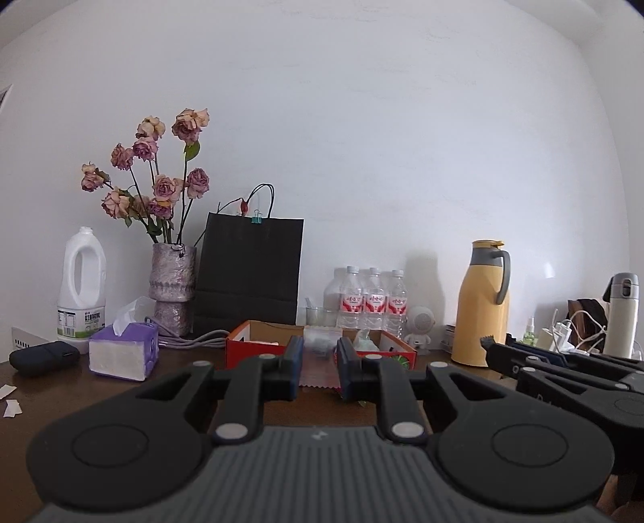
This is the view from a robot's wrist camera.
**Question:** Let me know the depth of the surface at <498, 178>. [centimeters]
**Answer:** 87 centimeters

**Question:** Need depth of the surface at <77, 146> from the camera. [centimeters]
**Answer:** 78 centimeters

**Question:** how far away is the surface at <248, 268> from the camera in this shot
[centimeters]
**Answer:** 71 centimeters

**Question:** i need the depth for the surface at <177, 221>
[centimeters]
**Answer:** 73 centimeters

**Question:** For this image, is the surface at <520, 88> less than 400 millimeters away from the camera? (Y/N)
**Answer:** N

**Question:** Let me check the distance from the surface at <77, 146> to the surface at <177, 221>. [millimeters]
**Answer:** 626 millimeters

